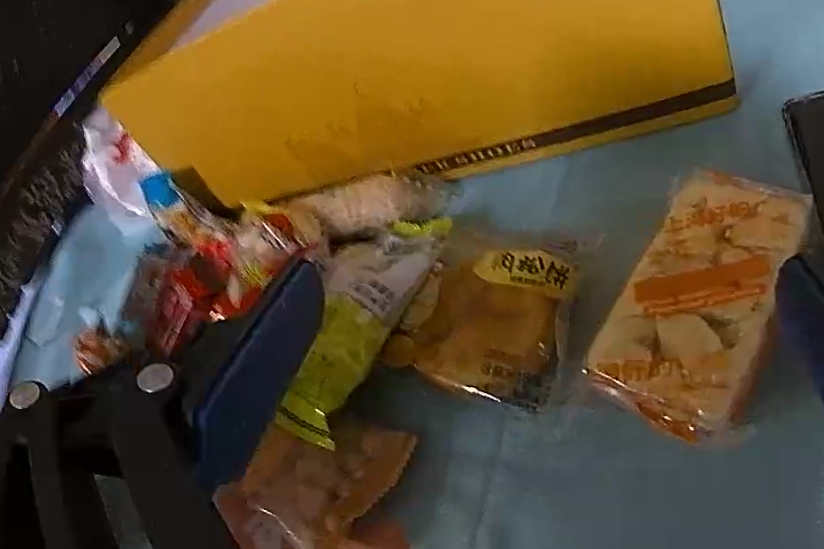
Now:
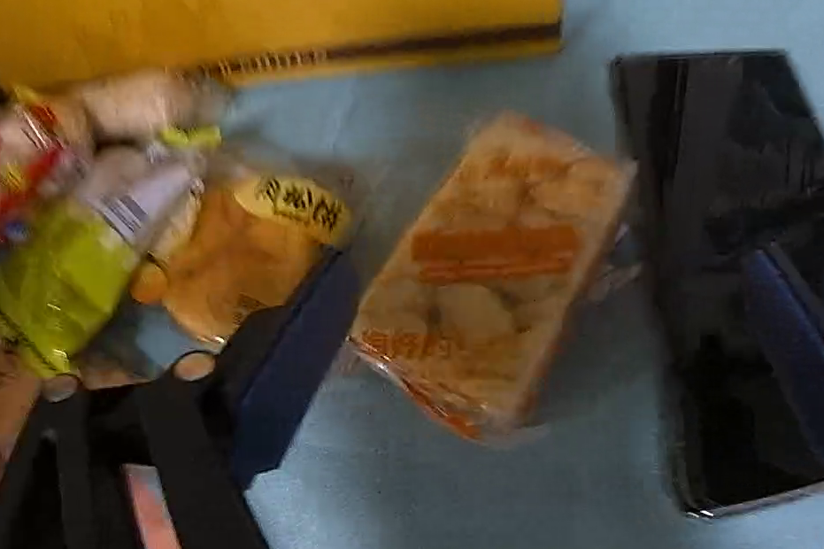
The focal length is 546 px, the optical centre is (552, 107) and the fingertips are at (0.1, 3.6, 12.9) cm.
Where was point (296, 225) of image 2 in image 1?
[531, 287]
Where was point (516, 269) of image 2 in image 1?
[720, 297]
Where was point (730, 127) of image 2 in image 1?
out of view
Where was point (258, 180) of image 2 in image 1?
[493, 255]
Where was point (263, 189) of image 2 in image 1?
[498, 261]
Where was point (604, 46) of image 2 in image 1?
[774, 94]
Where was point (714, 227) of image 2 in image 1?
out of view
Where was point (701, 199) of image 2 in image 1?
out of view
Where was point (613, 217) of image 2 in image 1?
[798, 244]
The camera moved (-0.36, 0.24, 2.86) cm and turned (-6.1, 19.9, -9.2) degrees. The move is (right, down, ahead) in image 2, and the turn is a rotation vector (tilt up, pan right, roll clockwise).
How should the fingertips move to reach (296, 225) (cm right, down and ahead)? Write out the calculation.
In image 1: (531, 287)
Lens distortion: too large to triangulate
Estimated depth ≈ 13.7 cm
Right of the camera ≈ -7.1 cm
Down from the camera ≈ 3.3 cm
Offset = (right, down, depth) − fingertips = (-7.1, 3.3, 13.7) − (0.1, 3.6, 12.9) = (-7.2, -0.3, 0.8) cm
Between the fingers? no
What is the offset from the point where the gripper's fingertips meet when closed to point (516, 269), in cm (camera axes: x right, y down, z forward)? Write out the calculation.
In image 1: (720, 297)
Lens distortion: too large to triangulate
Estimated depth ≈ 12.4 cm
Right of the camera = (x − centre x) × depth ÷ focal length = (516 − 552) × 12.4 ÷ 546 = -0.8 cm
Down from the camera = (y − centre y) × depth ÷ focal length = (269 − 107) × 12.4 ÷ 546 = 3.7 cm
Offset = (right, down, depth) − fingertips = (-0.8, 3.7, 12.4) − (0.1, 3.6, 12.9) = (-0.9, 0.1, -0.5) cm
Between the fingers? yes
